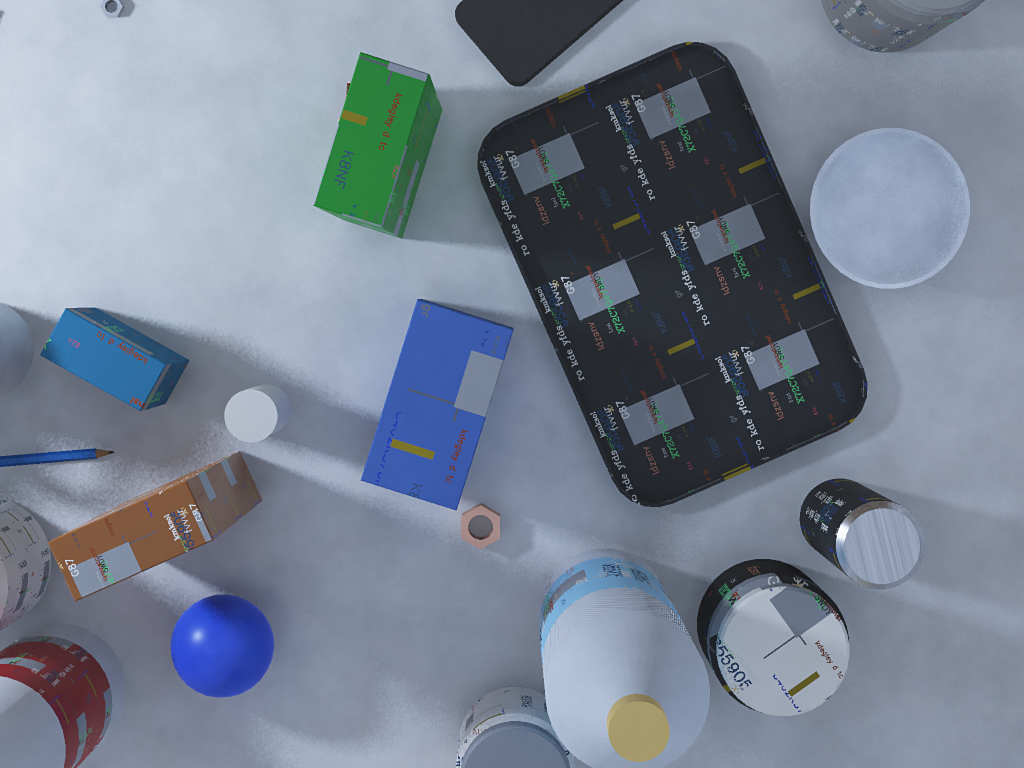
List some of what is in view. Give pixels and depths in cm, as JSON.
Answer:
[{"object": "nut", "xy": [472, 537], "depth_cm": 111.6}, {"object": "cylinder", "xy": [257, 413], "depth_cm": 106.0}]

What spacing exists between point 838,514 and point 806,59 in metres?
0.309

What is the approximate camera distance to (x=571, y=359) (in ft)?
3.678

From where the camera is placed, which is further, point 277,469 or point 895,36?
point 277,469

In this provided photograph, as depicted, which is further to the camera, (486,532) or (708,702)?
(486,532)

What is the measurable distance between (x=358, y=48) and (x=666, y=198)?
8.91 inches

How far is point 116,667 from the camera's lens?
112.2 centimetres

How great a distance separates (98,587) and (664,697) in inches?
12.78

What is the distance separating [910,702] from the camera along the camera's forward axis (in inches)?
44.72

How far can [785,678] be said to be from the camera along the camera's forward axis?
1.037 metres

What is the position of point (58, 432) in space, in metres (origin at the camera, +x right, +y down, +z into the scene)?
(-0.303, 0.032, 1.126)

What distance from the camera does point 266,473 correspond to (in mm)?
1128

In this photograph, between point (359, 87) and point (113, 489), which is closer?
point (359, 87)

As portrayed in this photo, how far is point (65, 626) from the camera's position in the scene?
1.126m

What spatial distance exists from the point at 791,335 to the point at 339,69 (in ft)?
1.140

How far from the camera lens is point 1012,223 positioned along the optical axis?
3.674 ft

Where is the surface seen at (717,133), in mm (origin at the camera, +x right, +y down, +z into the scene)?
(136, -166, 1114)

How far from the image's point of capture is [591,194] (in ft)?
3.660
